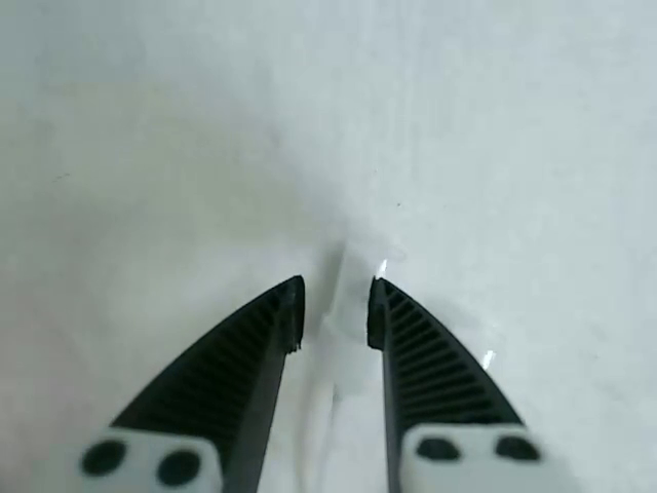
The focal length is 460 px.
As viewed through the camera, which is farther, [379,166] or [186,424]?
[379,166]

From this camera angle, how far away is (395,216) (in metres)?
0.143

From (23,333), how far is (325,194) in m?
0.110

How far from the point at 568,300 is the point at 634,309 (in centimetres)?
2.2

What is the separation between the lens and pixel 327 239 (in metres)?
0.145

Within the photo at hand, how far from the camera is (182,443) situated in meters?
0.077

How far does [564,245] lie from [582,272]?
0.011 metres

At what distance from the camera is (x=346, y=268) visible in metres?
0.148

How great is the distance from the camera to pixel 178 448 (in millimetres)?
77

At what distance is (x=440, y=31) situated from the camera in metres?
0.129

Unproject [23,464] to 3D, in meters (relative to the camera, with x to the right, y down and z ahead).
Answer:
(-0.114, 0.079, 0.167)

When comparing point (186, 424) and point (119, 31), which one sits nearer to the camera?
point (186, 424)

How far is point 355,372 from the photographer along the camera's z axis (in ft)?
0.524

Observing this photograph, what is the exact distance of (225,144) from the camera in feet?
0.449

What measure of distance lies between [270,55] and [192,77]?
0.075 feet

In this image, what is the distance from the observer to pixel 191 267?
147mm

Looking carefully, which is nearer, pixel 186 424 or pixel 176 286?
pixel 186 424

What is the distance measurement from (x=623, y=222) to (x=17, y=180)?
0.604 feet

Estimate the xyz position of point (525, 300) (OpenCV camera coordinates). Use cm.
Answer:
(6.1, 1.7, 14.9)

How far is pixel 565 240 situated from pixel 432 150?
0.051m

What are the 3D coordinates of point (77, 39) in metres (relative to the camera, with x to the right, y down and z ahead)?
(-0.072, -0.058, 0.129)
